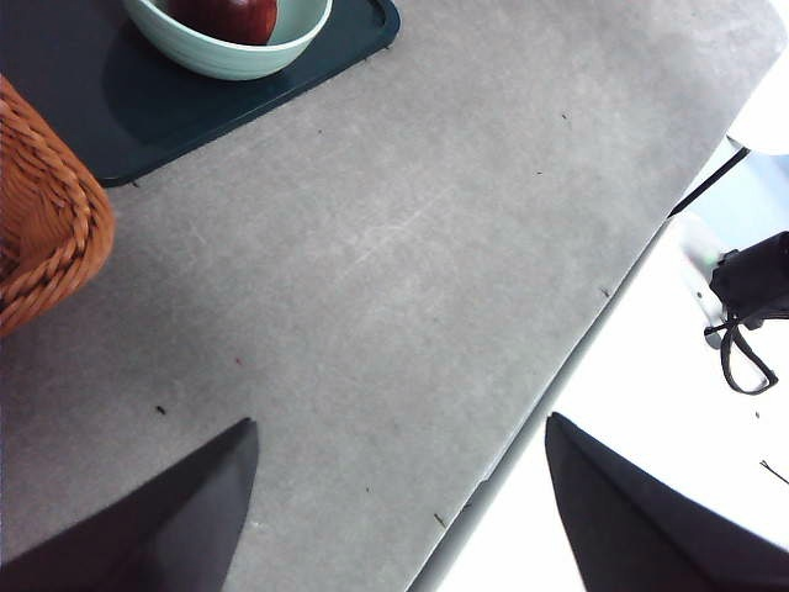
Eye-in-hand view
In the photo, does the dark tray located at (162, 104) need to be moved right or left to come in line with the stationary gripper?
right
To open up space between the gripper and the teal bowl located at (236, 46), which way should the gripper move sideways?
right
Does the gripper undershoot the teal bowl located at (236, 46) with its fingertips when it advances 0.12 m in its pointing direction? Yes or no?
yes
Looking at the photo, should the gripper move up or down to increase its distance from the dark tray located at (162, 104)?
down
With a forward move of 0.1 m, do the fingertips end up beyond where they'd be level with the dark tray located at (162, 104)? Yes or no?
no
